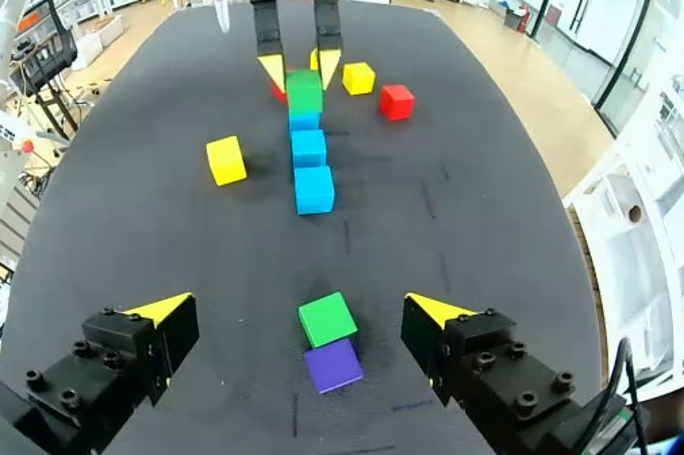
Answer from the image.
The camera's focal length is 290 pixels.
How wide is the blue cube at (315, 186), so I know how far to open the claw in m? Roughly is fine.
0.03 m
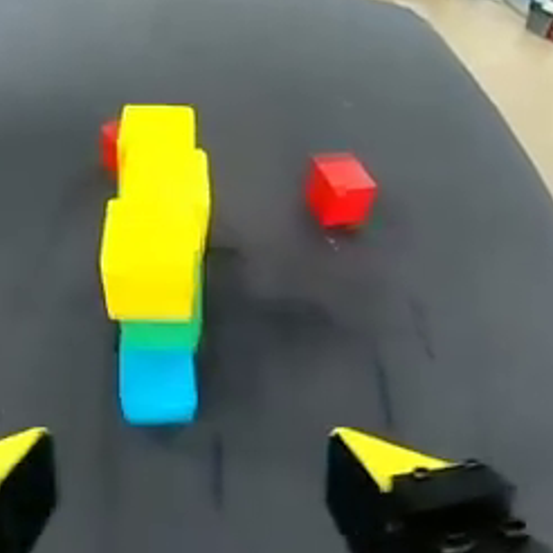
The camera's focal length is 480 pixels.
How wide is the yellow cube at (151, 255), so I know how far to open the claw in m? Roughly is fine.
0.03 m
